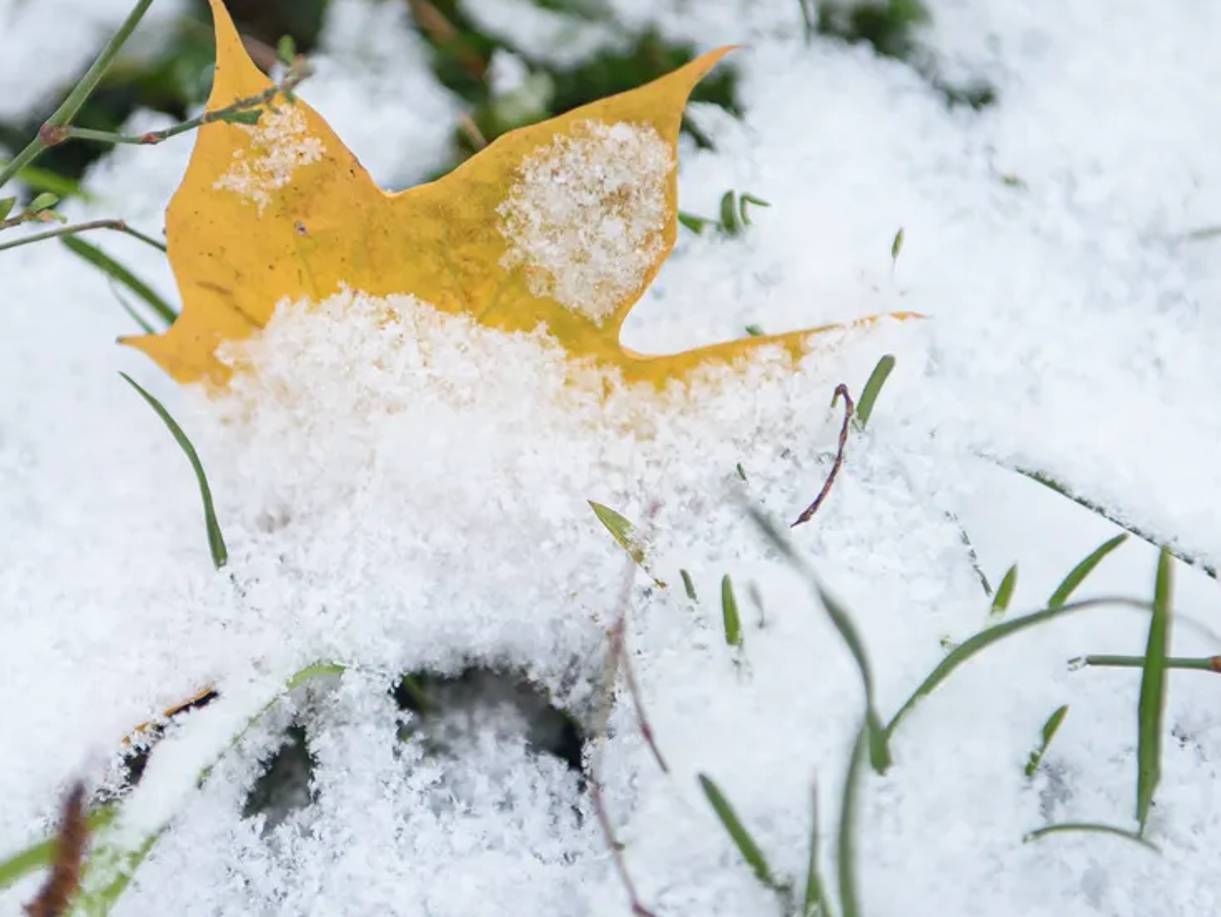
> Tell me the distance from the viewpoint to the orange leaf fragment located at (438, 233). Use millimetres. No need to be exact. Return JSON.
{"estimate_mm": 257}
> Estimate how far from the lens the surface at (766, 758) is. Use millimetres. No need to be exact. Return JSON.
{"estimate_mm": 248}
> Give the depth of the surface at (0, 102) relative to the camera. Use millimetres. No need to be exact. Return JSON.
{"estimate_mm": 304}
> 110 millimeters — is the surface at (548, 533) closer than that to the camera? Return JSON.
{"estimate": false}
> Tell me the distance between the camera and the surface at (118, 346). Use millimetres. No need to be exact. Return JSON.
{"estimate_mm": 281}
